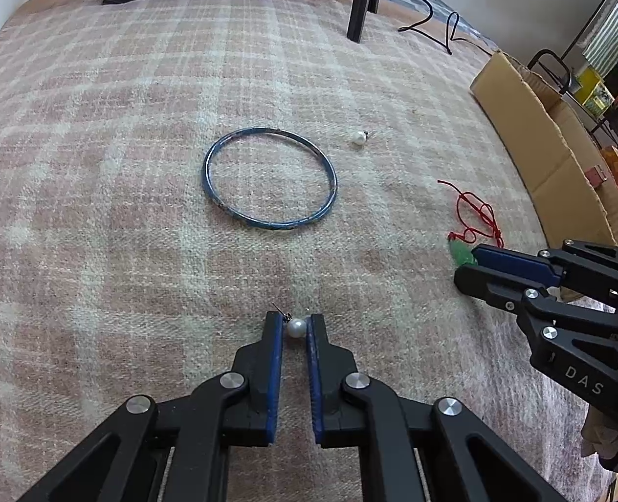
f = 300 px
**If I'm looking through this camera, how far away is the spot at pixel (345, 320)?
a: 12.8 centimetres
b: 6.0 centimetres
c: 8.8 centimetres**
a

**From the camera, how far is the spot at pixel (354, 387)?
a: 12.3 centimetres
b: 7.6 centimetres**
b

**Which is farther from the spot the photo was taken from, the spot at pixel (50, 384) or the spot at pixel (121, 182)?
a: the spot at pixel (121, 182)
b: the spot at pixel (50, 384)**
a

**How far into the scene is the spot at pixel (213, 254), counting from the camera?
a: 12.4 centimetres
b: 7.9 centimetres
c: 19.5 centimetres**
a

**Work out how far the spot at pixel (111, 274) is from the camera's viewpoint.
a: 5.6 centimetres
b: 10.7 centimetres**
b

